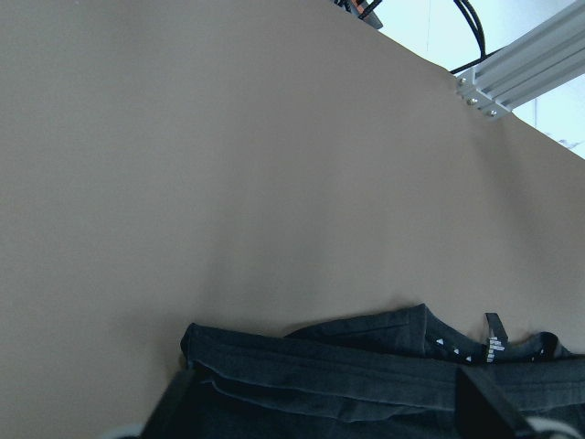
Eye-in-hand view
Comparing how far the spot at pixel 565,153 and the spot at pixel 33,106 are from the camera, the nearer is the spot at pixel 33,106.
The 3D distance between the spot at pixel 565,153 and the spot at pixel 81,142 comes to 53 cm.
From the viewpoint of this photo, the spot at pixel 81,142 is 27 cm away.
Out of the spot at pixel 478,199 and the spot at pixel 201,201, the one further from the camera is the spot at pixel 478,199.
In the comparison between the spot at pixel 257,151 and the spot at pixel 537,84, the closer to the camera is the spot at pixel 257,151.
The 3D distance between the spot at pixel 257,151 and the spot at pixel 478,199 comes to 24 cm.
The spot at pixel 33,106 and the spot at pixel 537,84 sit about 42 cm from each other.
